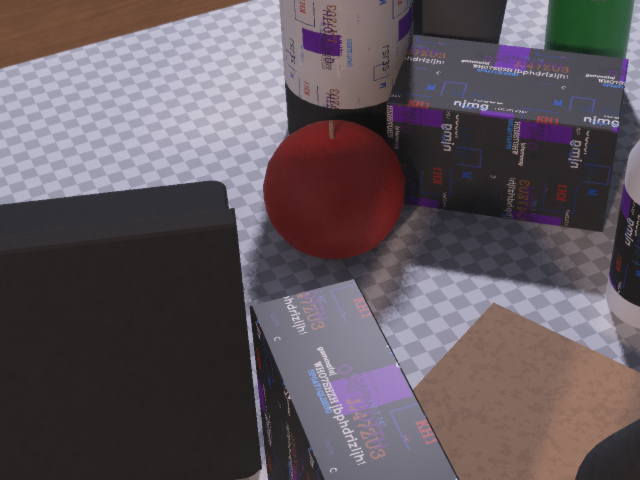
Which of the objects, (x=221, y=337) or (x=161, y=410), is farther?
(x=161, y=410)

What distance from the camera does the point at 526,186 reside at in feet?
2.203

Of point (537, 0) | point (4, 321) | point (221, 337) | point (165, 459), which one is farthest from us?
point (537, 0)

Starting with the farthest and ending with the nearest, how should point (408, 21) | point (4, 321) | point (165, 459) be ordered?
point (408, 21)
point (165, 459)
point (4, 321)

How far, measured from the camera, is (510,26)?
2.749ft

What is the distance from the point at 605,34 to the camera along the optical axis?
73.1cm

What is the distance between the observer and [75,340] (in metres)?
0.447

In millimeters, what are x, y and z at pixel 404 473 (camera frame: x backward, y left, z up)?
(-365, -25, -69)

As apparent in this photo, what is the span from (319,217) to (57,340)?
0.211 m

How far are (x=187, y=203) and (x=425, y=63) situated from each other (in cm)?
15.4

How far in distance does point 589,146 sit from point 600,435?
6.58 inches

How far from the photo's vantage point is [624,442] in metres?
0.385

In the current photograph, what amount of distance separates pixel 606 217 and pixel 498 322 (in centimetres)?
12.6

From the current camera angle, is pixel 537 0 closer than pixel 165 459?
No

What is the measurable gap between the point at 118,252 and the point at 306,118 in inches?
13.00

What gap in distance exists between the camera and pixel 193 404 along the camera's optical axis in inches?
19.63

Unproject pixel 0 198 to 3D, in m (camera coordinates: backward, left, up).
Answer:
(-0.721, 0.187, 0.024)

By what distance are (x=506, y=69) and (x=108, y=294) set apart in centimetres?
32.7

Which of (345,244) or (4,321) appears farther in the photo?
(345,244)

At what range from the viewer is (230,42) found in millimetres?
836

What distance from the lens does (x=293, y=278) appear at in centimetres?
66.2

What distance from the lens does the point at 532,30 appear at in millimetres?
833

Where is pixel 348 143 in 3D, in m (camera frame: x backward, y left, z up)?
(-0.635, -0.015, 0.050)
